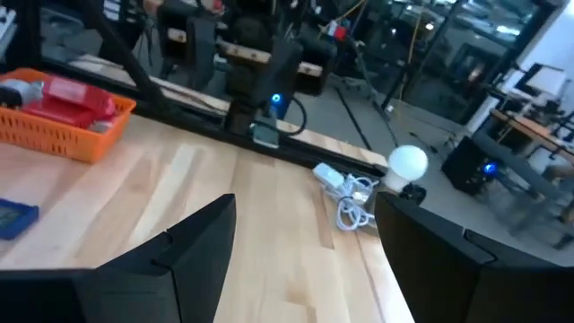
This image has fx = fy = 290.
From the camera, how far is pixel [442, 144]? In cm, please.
415.1 centimeters.

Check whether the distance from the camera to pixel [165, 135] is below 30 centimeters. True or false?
False.

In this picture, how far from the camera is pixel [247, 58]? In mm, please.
314 millimeters.

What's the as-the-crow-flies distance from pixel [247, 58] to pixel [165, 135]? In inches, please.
10.2 inches.

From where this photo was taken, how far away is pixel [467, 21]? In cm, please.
430.3 centimeters.

